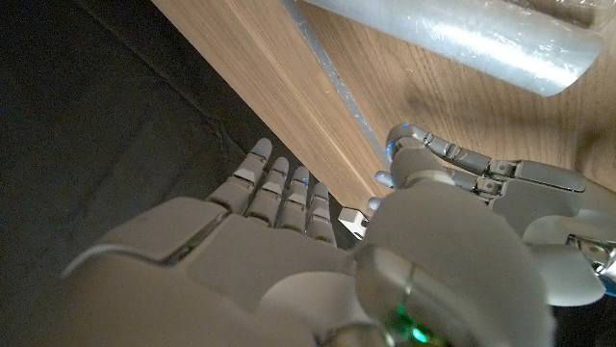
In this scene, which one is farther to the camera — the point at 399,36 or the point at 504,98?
the point at 504,98

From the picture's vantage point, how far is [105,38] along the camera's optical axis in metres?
0.35

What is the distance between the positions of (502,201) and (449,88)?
5.12 inches

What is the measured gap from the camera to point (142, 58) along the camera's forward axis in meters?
0.38

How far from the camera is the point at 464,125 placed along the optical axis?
281 mm

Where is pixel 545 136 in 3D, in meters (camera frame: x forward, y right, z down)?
(0.244, 0.266, -0.047)

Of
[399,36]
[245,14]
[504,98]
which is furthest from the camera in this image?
[245,14]

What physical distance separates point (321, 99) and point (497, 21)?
0.787 ft

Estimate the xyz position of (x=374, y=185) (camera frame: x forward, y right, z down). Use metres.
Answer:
(0.510, 0.150, 0.010)

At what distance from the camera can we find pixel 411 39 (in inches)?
7.46

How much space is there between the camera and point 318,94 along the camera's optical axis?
362 millimetres

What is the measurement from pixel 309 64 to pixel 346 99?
7.6 centimetres

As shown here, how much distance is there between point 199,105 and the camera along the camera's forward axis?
17.63 inches

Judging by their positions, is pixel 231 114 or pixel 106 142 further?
pixel 231 114

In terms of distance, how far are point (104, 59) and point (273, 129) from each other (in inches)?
12.16

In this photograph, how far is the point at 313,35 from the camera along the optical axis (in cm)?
28.0

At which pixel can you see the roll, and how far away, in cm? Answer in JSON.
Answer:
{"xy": [452, 34], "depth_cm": 17.1}

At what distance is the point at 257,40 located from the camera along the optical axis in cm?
33.0
